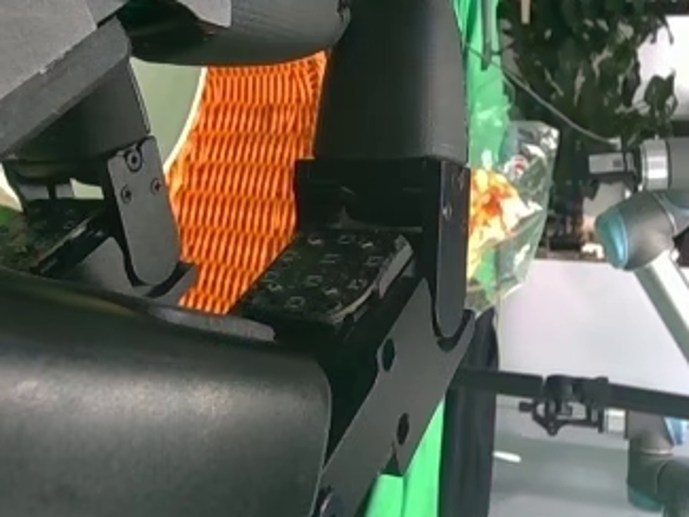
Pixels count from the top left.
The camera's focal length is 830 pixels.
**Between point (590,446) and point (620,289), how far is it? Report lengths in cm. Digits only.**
54.9

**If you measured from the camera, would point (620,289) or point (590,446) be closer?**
point (590,446)

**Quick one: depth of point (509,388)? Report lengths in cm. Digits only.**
91.1

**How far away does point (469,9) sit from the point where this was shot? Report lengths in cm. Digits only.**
113.8

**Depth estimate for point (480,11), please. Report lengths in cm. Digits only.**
118.3

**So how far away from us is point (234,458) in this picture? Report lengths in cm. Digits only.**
9.4

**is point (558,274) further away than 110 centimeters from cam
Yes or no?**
Yes

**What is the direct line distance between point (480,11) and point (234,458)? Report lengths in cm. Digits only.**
117.5

